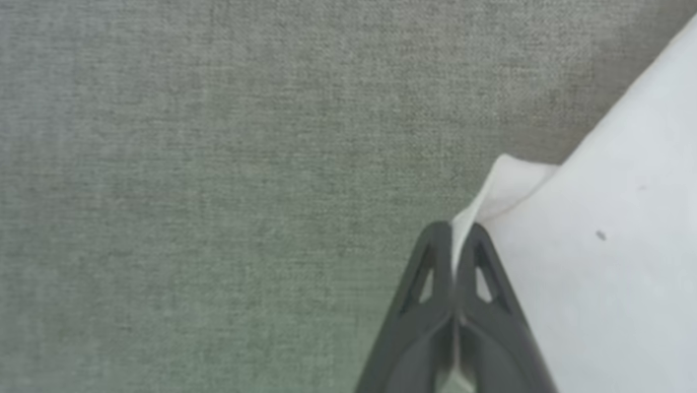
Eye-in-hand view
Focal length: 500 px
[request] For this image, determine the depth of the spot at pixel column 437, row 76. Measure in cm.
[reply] 14.7
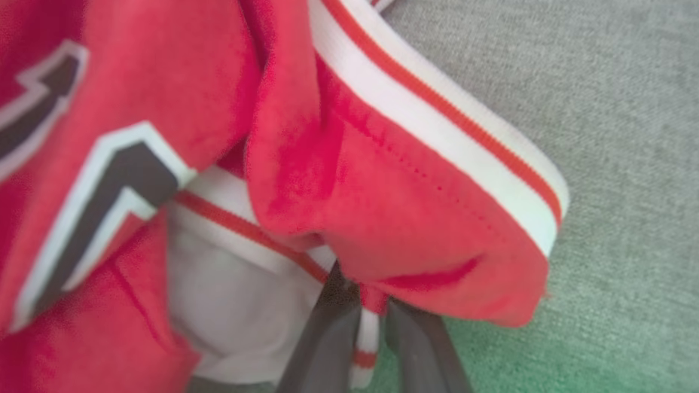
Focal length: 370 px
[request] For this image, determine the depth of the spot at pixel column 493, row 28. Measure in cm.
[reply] 10.5
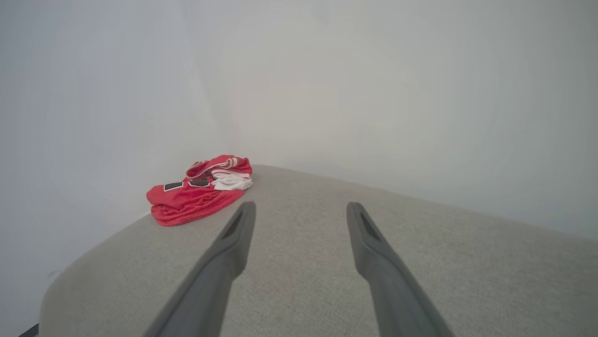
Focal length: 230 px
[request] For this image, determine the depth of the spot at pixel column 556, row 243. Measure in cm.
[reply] 27.3
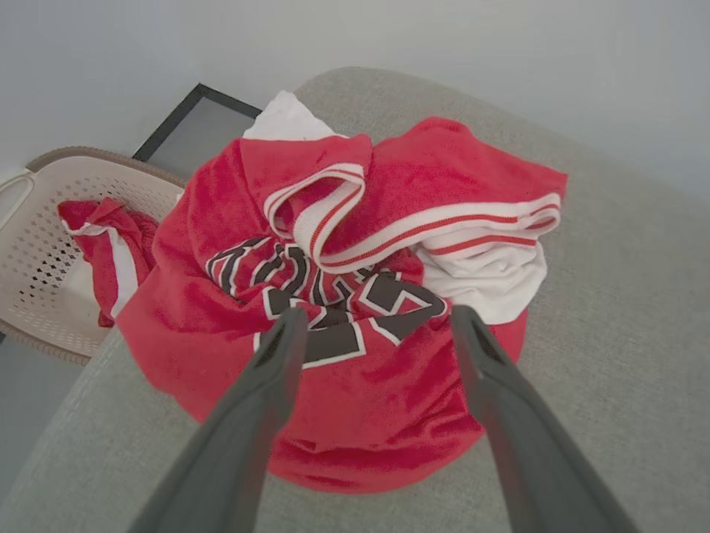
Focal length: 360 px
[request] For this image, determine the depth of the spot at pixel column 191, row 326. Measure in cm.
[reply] 18.3
